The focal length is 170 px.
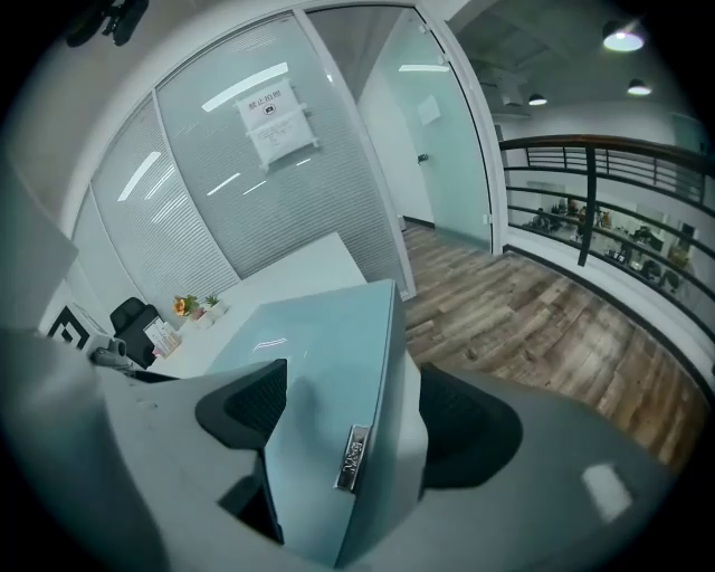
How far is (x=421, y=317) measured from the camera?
3.647ft

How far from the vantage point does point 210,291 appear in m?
1.005

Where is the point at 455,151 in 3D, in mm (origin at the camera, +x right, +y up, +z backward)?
(850, 1122, -1117)

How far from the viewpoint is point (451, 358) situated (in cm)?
80.2

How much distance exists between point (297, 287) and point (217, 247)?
0.899m

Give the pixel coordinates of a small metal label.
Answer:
(352,456)

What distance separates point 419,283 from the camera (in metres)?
1.419

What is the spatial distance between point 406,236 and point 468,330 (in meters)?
1.751

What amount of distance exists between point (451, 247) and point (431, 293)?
2.486 ft

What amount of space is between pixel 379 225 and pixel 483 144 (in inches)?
40.19

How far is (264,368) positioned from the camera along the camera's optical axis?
69 millimetres

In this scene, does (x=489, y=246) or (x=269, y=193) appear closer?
(x=269, y=193)

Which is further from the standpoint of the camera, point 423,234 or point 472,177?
point 423,234

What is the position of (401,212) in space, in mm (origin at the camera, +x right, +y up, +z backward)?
(797, 1214, -2800)

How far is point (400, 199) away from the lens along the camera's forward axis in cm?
257.5

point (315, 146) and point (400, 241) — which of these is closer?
point (315, 146)

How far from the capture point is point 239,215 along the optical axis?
86.1 cm

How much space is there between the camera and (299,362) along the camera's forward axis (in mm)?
111
